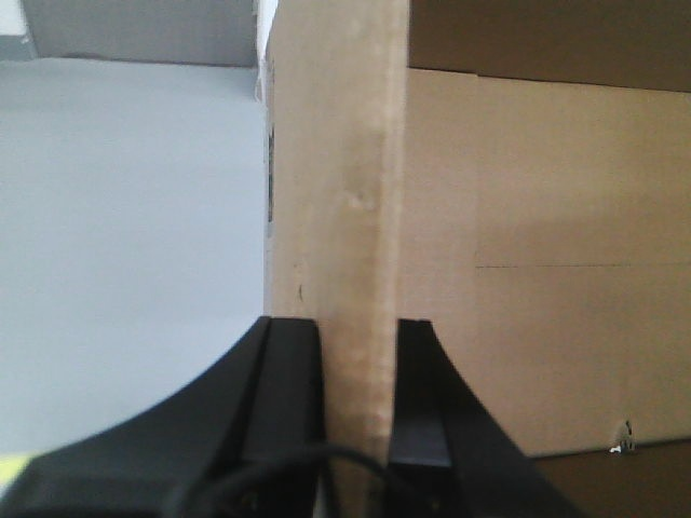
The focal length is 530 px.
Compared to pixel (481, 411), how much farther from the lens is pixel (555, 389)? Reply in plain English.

Depth difference is 28.8 centimetres.

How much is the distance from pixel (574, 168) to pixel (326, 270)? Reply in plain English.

Straight line: 33.1 centimetres.

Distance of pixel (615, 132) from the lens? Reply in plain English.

39.1 centimetres, roughly.

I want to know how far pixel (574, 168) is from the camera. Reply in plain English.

Close to 37.8 centimetres.

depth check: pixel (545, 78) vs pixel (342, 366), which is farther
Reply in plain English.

Pixel (545, 78) sits farther back.

